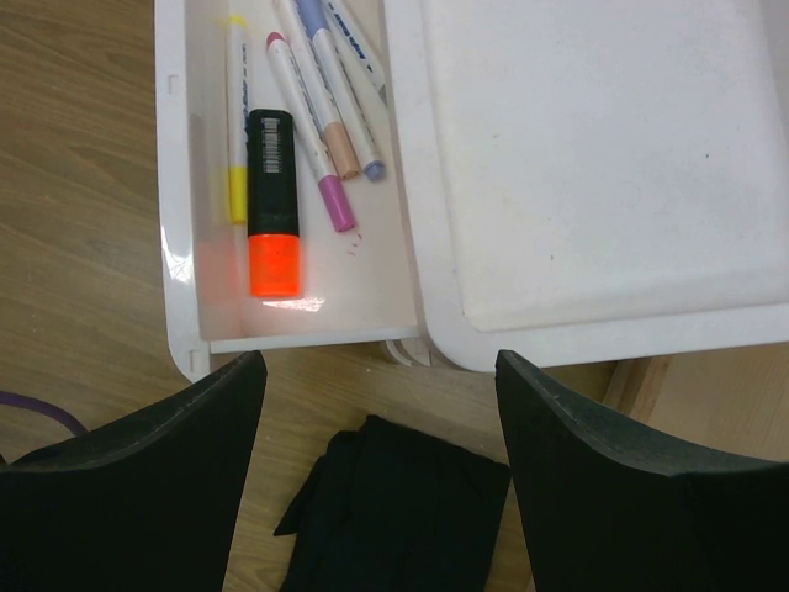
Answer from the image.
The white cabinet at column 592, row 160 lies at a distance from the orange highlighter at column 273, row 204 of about 0.161 m.
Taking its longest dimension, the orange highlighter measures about 0.106 m.
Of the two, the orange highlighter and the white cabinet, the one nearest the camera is the white cabinet.
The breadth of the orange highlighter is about 0.027 m.
